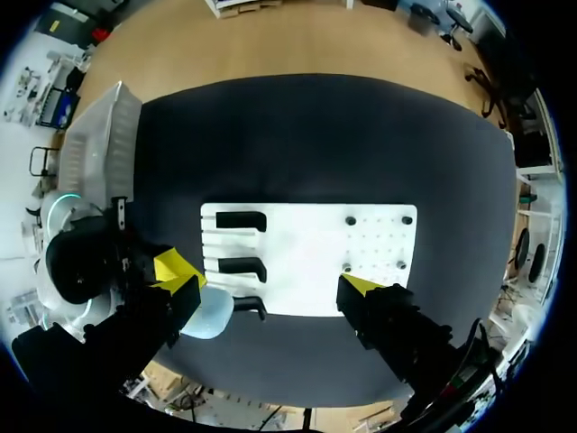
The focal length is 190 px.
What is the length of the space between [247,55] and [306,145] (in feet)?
4.035

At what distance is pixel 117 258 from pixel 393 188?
1.060 feet

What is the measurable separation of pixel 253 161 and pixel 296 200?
0.075 m

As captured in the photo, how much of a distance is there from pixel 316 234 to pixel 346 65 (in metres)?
1.180

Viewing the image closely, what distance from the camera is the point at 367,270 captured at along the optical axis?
0.729ft

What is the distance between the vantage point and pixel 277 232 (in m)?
0.238

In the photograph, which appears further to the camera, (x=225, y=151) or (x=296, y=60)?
(x=296, y=60)

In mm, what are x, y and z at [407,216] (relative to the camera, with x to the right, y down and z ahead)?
(169, 8, 203)

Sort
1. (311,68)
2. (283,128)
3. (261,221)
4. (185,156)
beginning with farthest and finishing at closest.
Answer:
(311,68) > (185,156) > (283,128) > (261,221)

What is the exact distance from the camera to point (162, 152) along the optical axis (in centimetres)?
26.8

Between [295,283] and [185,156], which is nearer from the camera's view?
[295,283]

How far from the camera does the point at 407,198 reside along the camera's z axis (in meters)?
0.212

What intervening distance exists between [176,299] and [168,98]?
0.339 m

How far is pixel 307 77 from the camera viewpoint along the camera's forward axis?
22.3 cm

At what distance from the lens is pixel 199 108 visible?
252 millimetres

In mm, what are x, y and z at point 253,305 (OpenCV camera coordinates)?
(-30, 127, 234)

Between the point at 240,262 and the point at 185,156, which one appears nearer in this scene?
the point at 240,262

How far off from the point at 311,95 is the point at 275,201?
6.12 inches

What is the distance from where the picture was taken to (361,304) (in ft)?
0.285

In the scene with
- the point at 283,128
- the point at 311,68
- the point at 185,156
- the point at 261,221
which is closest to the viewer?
the point at 261,221

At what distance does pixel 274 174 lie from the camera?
0.240m

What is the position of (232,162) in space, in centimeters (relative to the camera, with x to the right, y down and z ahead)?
(-6.0, -6.5, 24.8)

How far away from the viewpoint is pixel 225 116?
0.246m
